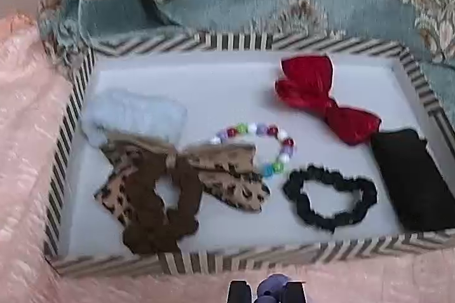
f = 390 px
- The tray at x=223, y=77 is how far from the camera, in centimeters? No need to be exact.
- The camera sees the tray at x=223, y=77 at a depth of 37 centimeters.
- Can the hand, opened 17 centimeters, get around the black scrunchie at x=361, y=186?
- Yes
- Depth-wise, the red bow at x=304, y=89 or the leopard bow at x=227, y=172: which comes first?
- Weighing the red bow at x=304, y=89 against the leopard bow at x=227, y=172 for camera distance, the nearer is the leopard bow.
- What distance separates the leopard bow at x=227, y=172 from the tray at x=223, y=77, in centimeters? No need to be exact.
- Between the leopard bow at x=227, y=172 and the tray at x=223, y=77, the distance is 13 centimeters.
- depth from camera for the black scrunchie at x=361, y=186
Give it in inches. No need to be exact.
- Measured from the camera, the black scrunchie at x=361, y=186 is 12 inches away.
